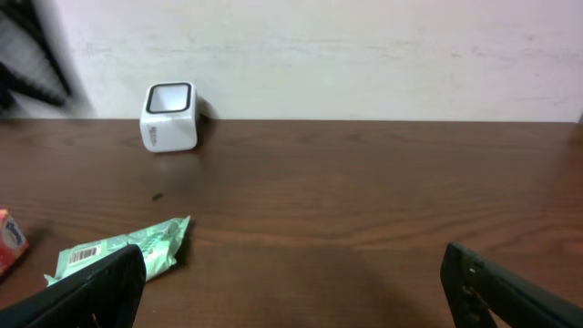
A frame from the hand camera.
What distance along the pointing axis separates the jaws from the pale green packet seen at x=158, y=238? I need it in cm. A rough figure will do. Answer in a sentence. Counting only the direction the gripper points, the pale green packet seen at x=158, y=238 is ahead of the jaw tips by 16 centimetres.
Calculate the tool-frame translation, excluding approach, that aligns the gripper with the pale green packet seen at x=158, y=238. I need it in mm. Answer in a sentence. To center the pale green packet seen at x=158, y=238 on the tool axis, the gripper moves 131 millimetres to the left and 120 millimetres down.
